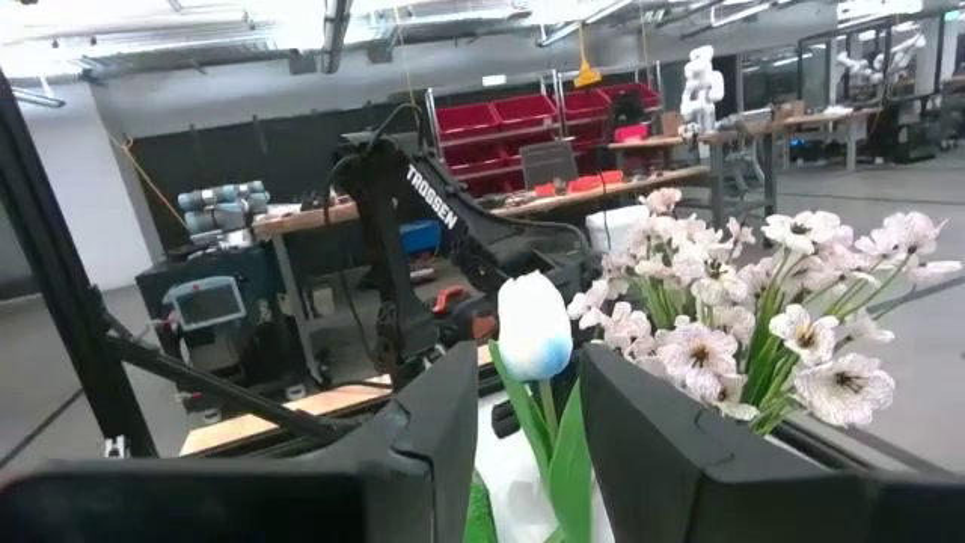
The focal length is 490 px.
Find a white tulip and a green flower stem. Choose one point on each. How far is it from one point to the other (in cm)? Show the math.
White tulip: at (534, 319), depth ≈ 21.0 cm
Green flower stem: at (551, 420), depth ≈ 22.0 cm
Offset across the image ≈ 4.7 cm
Depth offset = 22.0 - 21.0 = 1.0 cm
Distance = sqrt(offset across the image^2 + depth offset^2) = sqrt(4.7^2 + 1.0^2) = 4.8 cm
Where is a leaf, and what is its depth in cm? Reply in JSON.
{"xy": [523, 406], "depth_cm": 22.8}
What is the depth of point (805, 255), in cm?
28.6
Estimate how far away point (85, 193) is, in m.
4.373
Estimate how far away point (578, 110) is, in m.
4.269
